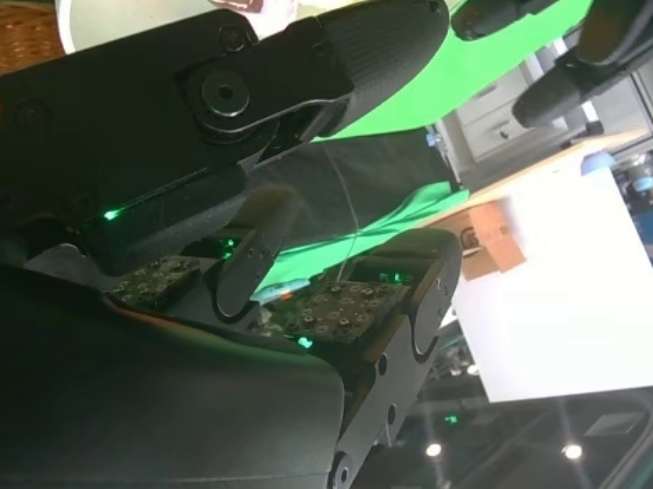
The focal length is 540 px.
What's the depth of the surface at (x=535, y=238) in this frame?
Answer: around 2547 mm
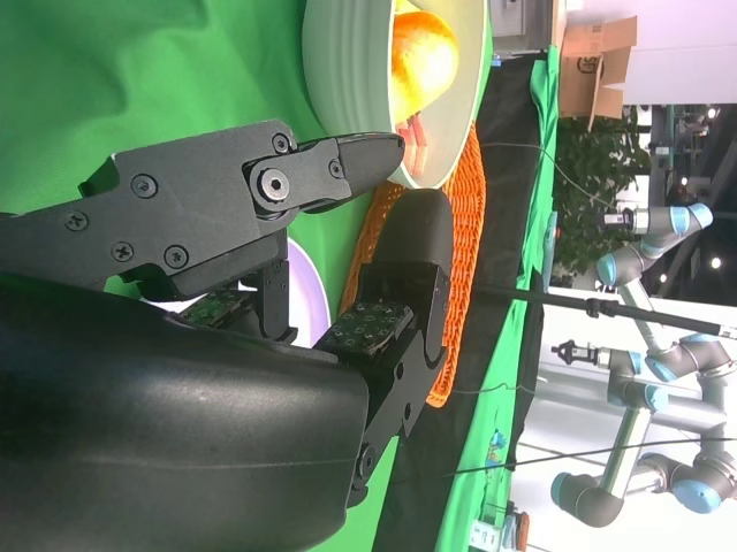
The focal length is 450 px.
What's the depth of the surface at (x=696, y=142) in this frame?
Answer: around 5898 mm
